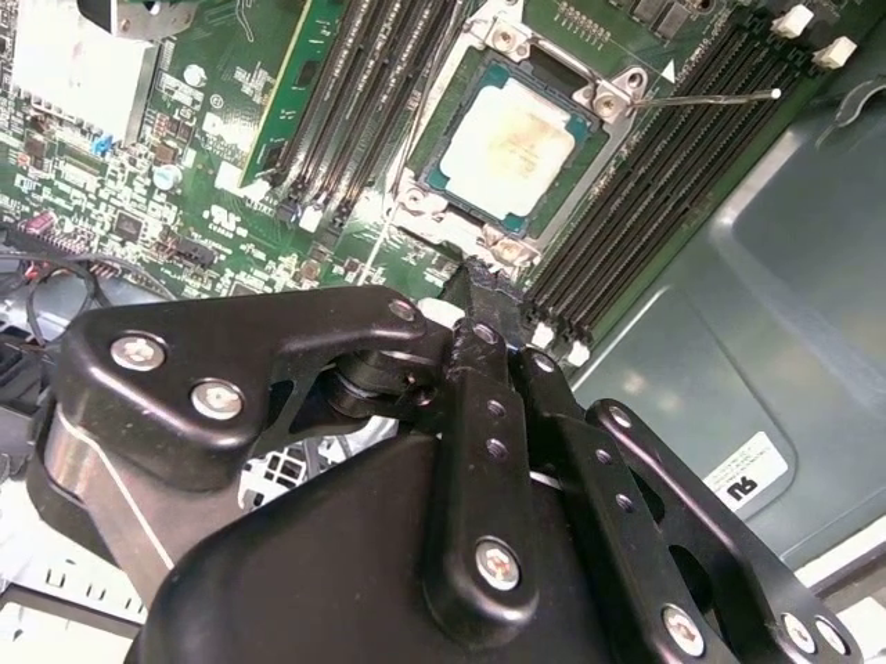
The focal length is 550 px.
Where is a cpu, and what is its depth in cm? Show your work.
Pixel: (515, 141)
Edge pixels: (473, 205), (540, 97)
Size in the image = sqrt((540 - 473)**2 + (205 - 97)**2) = 127 px
Physical size ~ 4.9 cm
Depth = focal length * physical size / size in the image = 550 * 4.9 / 127 = 21.2 cm
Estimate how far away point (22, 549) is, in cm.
24.3
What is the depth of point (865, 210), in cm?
17.1
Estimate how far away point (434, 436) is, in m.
0.088
